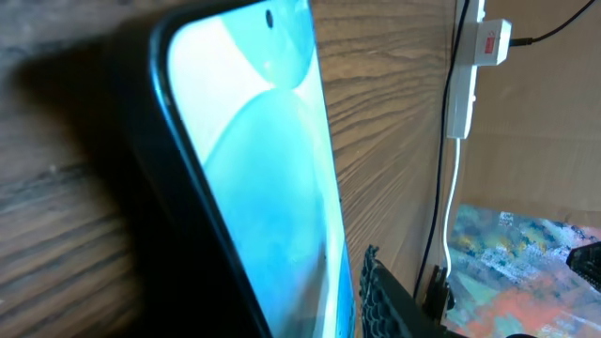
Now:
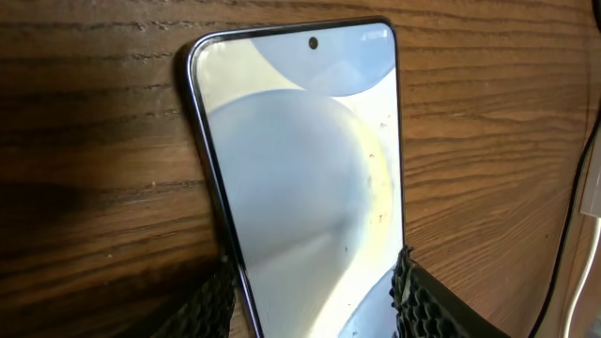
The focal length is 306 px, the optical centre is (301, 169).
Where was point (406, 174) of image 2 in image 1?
[340, 117]
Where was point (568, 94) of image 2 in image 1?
[435, 33]
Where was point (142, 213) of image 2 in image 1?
[43, 219]
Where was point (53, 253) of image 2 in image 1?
out of view
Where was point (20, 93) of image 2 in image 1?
out of view
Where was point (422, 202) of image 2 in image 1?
[354, 144]
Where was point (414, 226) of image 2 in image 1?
[351, 170]
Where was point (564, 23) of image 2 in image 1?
out of view
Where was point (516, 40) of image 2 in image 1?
out of view
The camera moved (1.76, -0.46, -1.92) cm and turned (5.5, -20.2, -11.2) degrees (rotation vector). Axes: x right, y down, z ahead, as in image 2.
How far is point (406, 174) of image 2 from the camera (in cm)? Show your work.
Match in image 1: (340, 117)
Lens distortion: small
With the camera's turn undone = (340, 117) rotated by (-5.5, 20.2, 11.2) degrees = (466, 163)
Disparity in x = 466 - 406 = 60 px
Pixels from centre = 466 - 301 = 165 px
Depth = (focal length * move right - pixels from centre * move ahead) / disparity = (306 * 1.76 - 165 * (-1.92)) / 60 = (538.56 - (-316.8)) / 60 = 855.36 / 60 = 14.3 cm
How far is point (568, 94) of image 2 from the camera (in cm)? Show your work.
Match in image 1: (435, 33)
Lens distortion: small
With the camera's turn undone = (435, 33) rotated by (-5.5, 20.2, 11.2) degrees = (615, 81)
Disparity in x = 615 - 568 = 47 px
Pixels from centre = 615 - 301 = 314 px
Depth = (focal length * move right - pixels from centre * move ahead) / disparity = (306 * 1.76 - 314 * (-1.92)) / 47 = (538.56 - (-602.88)) / 47 = 1141.44 / 47 = 24.3 cm
